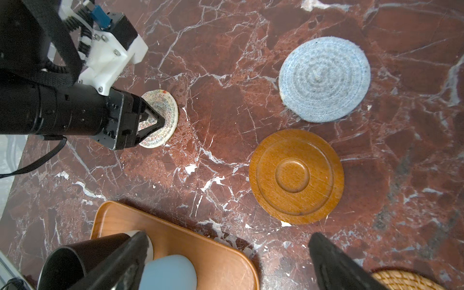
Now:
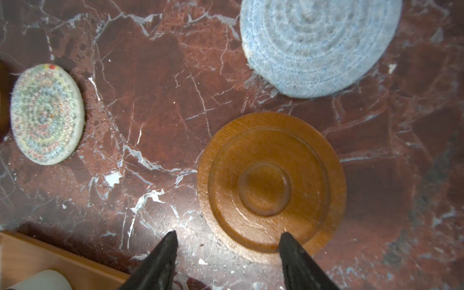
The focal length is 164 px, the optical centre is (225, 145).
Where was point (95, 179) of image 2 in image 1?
[178, 169]
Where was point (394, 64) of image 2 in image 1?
[370, 105]
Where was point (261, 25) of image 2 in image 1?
[291, 82]
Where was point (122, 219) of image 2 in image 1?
[193, 195]
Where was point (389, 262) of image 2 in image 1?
[377, 227]
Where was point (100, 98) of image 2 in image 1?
[188, 119]
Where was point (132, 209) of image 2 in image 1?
[201, 189]
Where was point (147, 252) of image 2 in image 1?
[209, 219]
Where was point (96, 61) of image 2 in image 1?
[188, 98]
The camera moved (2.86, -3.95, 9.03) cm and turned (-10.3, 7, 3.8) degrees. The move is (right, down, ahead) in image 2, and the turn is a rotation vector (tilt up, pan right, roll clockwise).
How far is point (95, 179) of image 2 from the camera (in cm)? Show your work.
In image 1: (178, 169)
Lens distortion: small
Corrected for the turn = (178, 169) rotated by (10.3, -7, -3.8) degrees = (157, 144)
Disparity in x = 157 − 95 = 62 px
Pixels from centre = 157 − 225 = -68 px
Depth = (focal length × move right − pixels from centre × move ahead) / disparity = (164 × 2.86 − (-68) × 9.03) / 62 = (469.04 − (-614.04)) / 62 = 1083.08 / 62 = 17.5 cm
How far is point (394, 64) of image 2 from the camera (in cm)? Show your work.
In image 1: (370, 105)
Lens distortion: small, but non-square pixels can throw off triangulation
Estimated depth ≈ 11.2 cm
